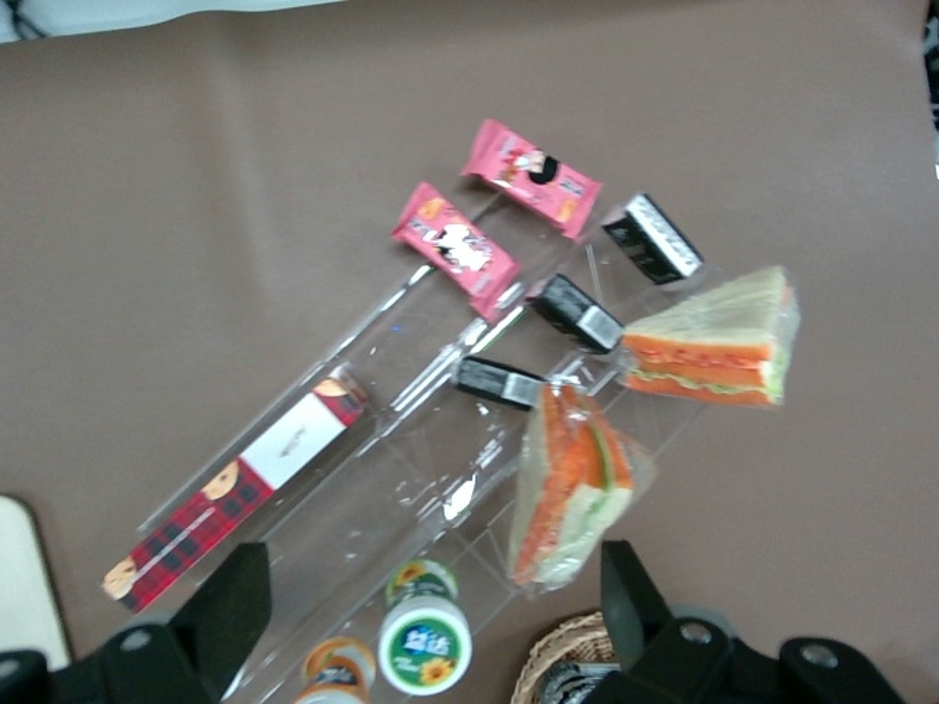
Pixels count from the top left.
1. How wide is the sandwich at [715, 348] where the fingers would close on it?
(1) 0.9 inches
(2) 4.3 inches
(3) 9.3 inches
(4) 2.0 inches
2
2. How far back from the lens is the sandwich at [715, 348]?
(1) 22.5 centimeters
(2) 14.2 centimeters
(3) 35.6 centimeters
3
